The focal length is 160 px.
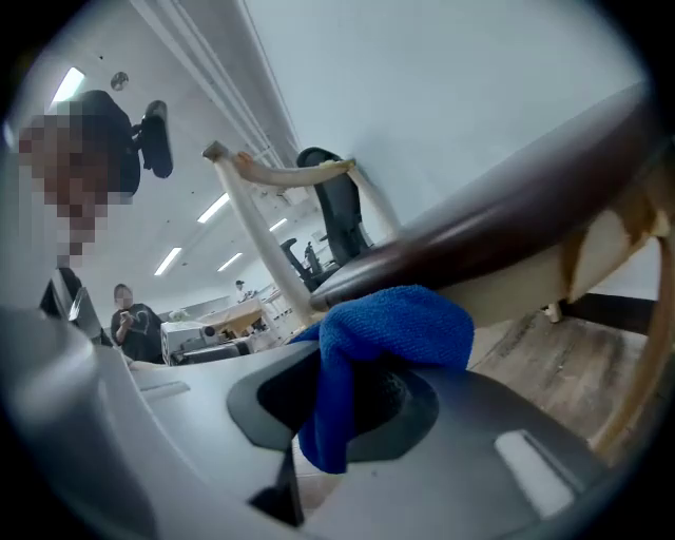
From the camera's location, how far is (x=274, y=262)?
17.6cm

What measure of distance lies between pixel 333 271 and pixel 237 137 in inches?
139.58

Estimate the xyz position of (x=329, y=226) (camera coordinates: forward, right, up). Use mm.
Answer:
(829, -41, 210)

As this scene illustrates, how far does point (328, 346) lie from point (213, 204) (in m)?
3.757

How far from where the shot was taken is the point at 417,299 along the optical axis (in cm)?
7.5

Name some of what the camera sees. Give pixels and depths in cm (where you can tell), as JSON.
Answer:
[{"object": "seat", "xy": [496, 237]}, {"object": "blue cloth", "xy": [385, 343], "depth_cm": 7.3}]

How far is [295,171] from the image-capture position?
338mm

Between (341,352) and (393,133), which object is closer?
(341,352)

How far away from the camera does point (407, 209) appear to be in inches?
29.60

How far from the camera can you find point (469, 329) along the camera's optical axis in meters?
0.068

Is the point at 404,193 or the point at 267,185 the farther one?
the point at 404,193

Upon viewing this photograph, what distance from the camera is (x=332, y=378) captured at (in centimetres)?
7.9

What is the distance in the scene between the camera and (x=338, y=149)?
1.023 metres

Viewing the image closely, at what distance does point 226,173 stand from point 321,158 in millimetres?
879

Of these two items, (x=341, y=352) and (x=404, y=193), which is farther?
(x=404, y=193)

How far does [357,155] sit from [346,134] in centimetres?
14.0

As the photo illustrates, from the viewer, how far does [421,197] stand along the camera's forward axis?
1.960 feet

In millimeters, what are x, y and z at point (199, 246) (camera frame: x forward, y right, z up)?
(3866, -4084, 583)
